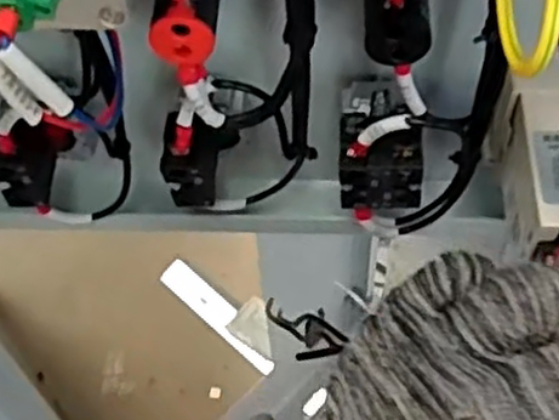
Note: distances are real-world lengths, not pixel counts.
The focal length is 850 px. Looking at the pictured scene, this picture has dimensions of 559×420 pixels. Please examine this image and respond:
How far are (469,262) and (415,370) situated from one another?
3.6 centimetres

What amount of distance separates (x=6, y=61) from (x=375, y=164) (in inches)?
6.23

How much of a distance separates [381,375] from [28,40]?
182 millimetres

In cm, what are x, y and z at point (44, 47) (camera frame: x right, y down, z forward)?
(-8.9, -6.1, 31.9)

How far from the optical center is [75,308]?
7.313 ft

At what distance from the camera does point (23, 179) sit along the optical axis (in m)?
0.32

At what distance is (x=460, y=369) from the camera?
227 millimetres

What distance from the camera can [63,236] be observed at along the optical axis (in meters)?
2.20

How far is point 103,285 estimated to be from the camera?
2.25 metres

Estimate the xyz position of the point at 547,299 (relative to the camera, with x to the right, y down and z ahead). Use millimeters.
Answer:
(69, 23, 220)

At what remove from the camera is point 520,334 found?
0.22 m

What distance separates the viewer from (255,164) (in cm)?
39.0

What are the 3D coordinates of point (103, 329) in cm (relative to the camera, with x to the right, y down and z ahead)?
(-46.0, 31.0, 223.6)

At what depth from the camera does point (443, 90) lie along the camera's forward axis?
1.057 ft

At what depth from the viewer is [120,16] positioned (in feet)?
0.65
